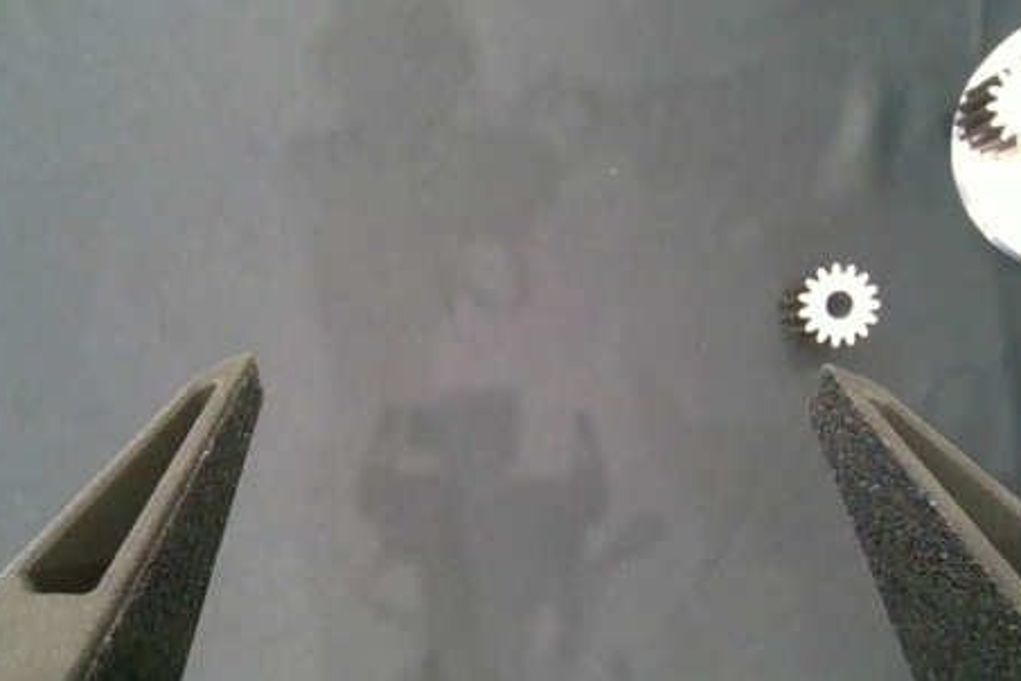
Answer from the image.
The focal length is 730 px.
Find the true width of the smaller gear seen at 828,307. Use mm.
I'd say 44 mm.
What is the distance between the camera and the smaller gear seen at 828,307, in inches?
Maybe 15.2 in.
